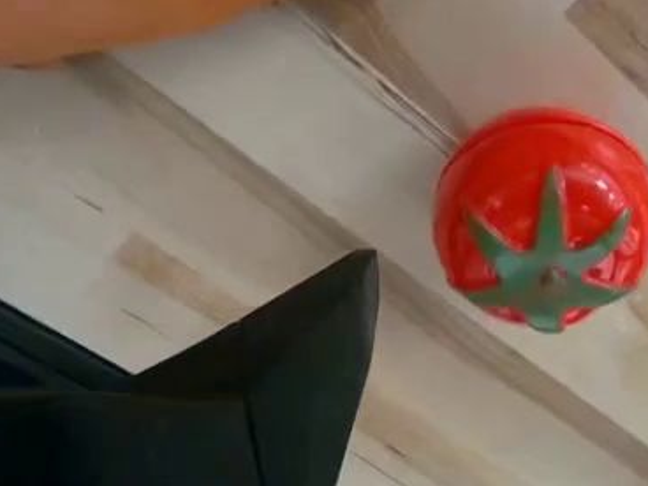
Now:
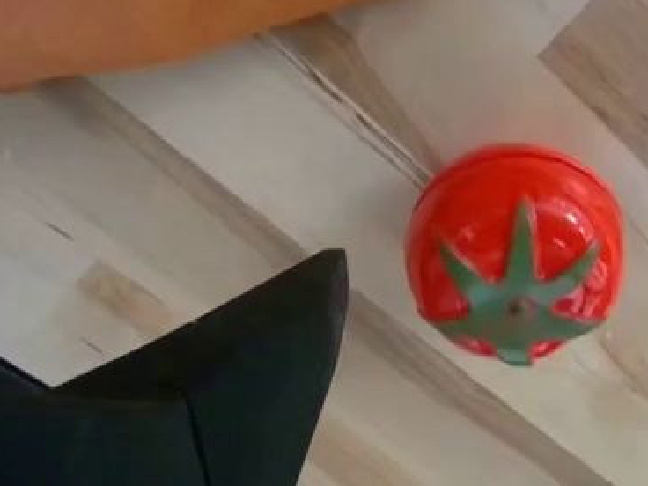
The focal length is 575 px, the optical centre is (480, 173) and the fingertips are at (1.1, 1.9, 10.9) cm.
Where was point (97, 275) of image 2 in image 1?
[133, 246]
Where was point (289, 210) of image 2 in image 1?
[314, 179]
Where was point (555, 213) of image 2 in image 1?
[584, 180]
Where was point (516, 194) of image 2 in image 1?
[544, 161]
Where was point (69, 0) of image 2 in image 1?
out of view
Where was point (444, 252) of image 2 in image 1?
[472, 222]
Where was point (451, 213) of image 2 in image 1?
[478, 183]
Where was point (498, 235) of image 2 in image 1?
[526, 203]
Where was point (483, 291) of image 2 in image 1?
[512, 260]
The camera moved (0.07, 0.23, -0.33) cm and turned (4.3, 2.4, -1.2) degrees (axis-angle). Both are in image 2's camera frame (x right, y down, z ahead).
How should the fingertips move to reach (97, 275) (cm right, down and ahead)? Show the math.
Same point in image 1: (133, 246)
Lens distortion: small
With the camera's turn undone = (133, 246) rotated by (-4.3, -2.4, 1.2) degrees = (93, 285)
Shift in y = 285 − 275 = 10 px
Pixels from centre = 285 − 173 = 112 px
Depth = (focal length × move down − pixels from centre × move ahead) / shift = (575 × 0.23 − 112 × (-0.33)) / 10 = (132.25 − (-36.96)) / 10 = 169.21 / 10 = 16.9 cm
Right of the camera = (x − centre x) × depth / focal length = (97 − 480) × 16.9 / 575 = -11.3 cm
Down from the camera = (y − centre y) × depth / focal length = (275 − 173) × 16.9 / 575 = 3.0 cm
Offset = (right, down, depth) − fingertips = (-11.3, 3.0, 16.9) − (1.1, 1.9, 10.9) = (-12.4, 1.1, 6.0) cm
Would closing now pinch that exact spot? no
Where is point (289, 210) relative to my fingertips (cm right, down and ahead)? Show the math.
Same point in image 1: (314, 179)
Lens distortion: small
With the camera's turn undone = (314, 179) rotated by (-4.3, -2.4, 1.2) degrees = (286, 219)
Shift in y = 219 − 210 = 9 px, too small to triangulate
Depth ≈ 16.8 cm
Right of the camera = (x − centre x) × depth / focal length = (289 − 480) × 16.8 / 575 = -5.6 cm
Down from the camera = (y − centre y) × depth / focal length = (210 − 173) × 16.8 / 575 = 1.1 cm
Offset = (right, down, depth) − fingertips = (-5.6, 1.1, 16.8) − (1.1, 1.9, 10.9) = (-6.7, -0.8, 5.9) cm
Would closing now pinch that exact spot? no
